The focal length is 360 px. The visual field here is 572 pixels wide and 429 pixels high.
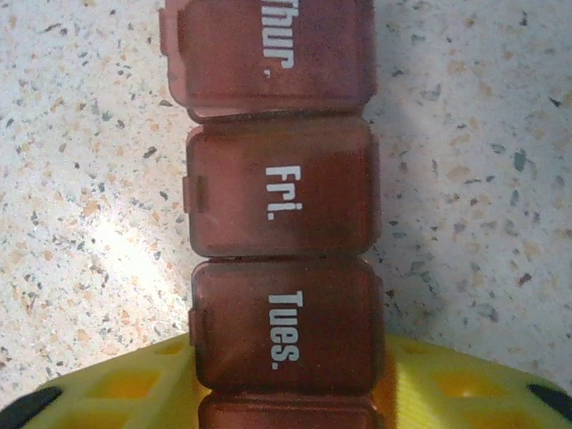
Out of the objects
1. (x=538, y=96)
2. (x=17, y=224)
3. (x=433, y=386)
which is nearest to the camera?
(x=433, y=386)

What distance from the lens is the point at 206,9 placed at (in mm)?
67

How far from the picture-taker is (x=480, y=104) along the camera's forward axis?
88 millimetres

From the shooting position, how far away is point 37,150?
105mm

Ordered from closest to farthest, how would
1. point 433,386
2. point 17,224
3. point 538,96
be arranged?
point 433,386
point 538,96
point 17,224

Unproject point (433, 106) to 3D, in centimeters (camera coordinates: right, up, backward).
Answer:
(3.7, 2.7, -9.0)

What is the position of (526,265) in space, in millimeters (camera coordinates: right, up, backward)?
(60, -13, -88)

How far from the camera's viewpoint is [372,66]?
70mm

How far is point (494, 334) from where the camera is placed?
0.089 metres

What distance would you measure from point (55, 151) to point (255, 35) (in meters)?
0.074

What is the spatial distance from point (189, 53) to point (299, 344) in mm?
62

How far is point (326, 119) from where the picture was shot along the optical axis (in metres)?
0.071

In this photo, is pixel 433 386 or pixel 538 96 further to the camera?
pixel 538 96

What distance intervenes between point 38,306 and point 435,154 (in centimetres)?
12.1

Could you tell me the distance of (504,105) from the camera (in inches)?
3.45

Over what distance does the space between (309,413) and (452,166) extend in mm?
67

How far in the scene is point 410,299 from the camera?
0.300ft

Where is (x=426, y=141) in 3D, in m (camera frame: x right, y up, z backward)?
(0.036, 0.019, -0.090)

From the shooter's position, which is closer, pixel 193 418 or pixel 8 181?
pixel 193 418

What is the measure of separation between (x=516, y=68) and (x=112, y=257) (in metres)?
0.119

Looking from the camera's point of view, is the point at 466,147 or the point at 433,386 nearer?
the point at 433,386

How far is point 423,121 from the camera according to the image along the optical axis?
0.296 ft

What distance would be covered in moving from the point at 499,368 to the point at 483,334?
22 mm
